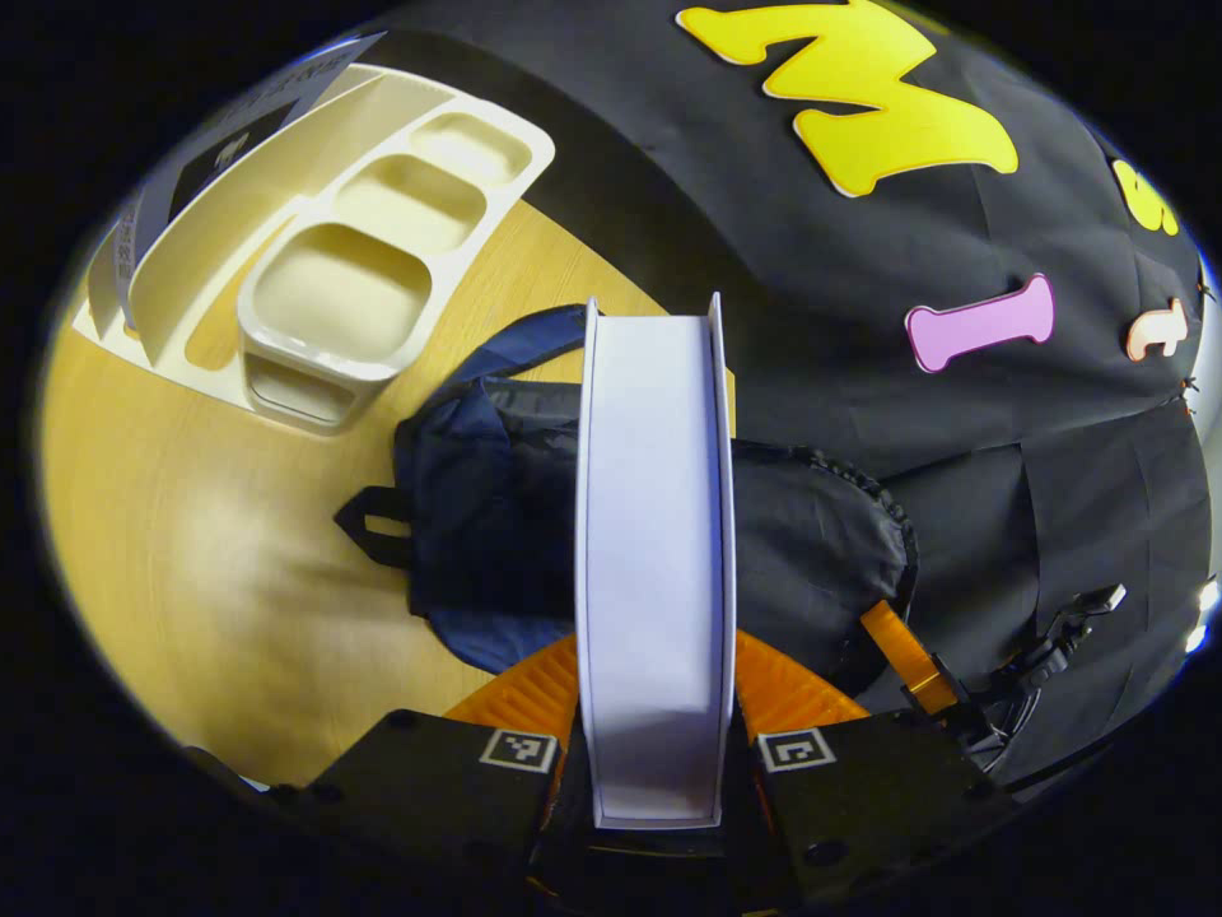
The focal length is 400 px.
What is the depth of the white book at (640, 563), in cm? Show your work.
Real size ≈ 3.9 cm
Edges: (574, 563), (733, 563)
Size in the image = 733 − 574 = 159 px
Depth = focal length × real size / size in the image = 400 × 3.9 / 159 = 9.8 cm
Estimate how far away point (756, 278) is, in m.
0.487
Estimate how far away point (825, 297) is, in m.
0.490
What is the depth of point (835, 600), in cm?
27.7
